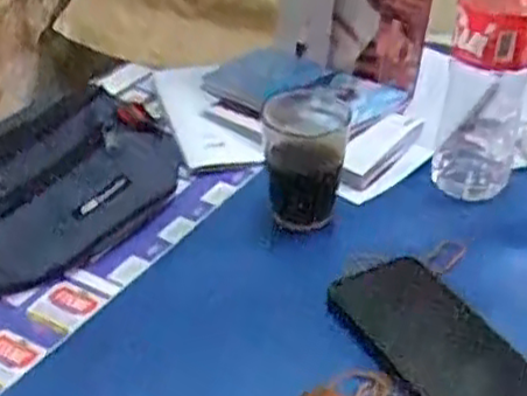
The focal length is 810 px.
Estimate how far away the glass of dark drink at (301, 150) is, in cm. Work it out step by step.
Opposite edges: (303, 89), (311, 231)
Actual span ≈ 10.9 cm
Apparent span = √((311 - 303)² + (231 - 89)²) = 142 px
Depth = focal length · actual span / apparent span = 810 · 10.9 / 142 = 62.2 cm
